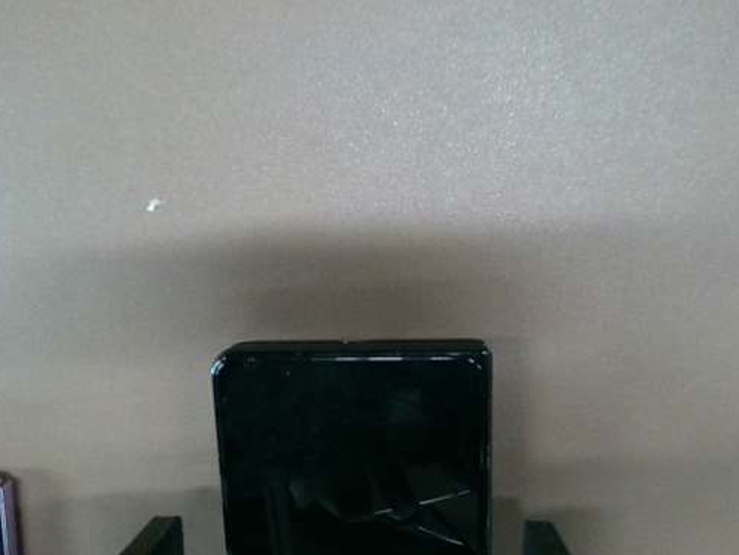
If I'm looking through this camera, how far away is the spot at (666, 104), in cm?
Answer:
Maybe 13.9 cm.
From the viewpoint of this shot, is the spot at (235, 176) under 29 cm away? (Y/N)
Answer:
Y.
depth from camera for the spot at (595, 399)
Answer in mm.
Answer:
Looks like 149 mm.
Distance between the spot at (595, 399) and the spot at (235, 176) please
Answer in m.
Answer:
Somewhere around 0.111 m.
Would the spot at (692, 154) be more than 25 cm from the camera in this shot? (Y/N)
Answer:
N.
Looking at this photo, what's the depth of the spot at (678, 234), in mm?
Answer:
I'd estimate 142 mm.
